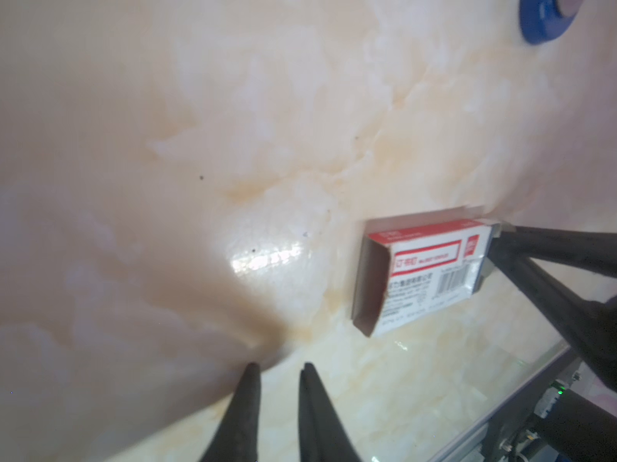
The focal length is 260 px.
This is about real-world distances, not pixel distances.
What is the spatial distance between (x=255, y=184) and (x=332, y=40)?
0.148 feet

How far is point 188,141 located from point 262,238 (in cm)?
3.4

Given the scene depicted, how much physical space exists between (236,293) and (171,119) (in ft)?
0.170

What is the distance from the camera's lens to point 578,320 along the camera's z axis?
0.145 metres

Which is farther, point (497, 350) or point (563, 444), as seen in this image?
point (563, 444)

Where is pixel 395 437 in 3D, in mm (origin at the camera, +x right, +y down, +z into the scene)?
(57, 130, 181)

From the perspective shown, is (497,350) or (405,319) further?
(497,350)

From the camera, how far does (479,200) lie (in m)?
0.147

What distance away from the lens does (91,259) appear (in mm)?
58

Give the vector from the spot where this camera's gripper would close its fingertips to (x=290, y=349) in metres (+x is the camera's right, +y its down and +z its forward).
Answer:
(0.004, -0.006, 0.011)

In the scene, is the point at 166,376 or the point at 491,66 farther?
the point at 491,66

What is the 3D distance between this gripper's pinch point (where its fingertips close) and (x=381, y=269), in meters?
0.055

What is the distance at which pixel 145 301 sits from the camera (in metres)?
0.068

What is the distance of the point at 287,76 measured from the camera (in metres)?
0.072

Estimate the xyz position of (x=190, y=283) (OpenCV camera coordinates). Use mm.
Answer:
(-36, 15, 74)

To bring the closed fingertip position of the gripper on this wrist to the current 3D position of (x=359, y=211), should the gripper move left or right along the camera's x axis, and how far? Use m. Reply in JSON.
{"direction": "right", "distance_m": 0.031}

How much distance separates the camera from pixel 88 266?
0.192 ft

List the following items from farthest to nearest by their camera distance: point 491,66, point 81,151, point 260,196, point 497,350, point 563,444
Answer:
point 563,444 > point 497,350 > point 491,66 > point 260,196 > point 81,151

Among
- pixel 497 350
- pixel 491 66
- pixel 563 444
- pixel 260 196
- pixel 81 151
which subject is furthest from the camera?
pixel 563 444

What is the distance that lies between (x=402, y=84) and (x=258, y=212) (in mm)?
67

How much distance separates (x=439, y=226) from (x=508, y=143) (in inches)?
2.38

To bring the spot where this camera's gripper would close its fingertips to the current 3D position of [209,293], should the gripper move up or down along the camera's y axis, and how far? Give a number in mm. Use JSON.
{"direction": "up", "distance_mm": 32}

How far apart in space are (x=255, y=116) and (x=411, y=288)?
0.090 m

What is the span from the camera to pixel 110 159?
0.055 meters

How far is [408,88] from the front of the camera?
0.097 metres

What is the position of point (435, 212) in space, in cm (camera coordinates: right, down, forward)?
(5.8, -0.8, 12.9)

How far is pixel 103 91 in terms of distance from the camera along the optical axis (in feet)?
0.168
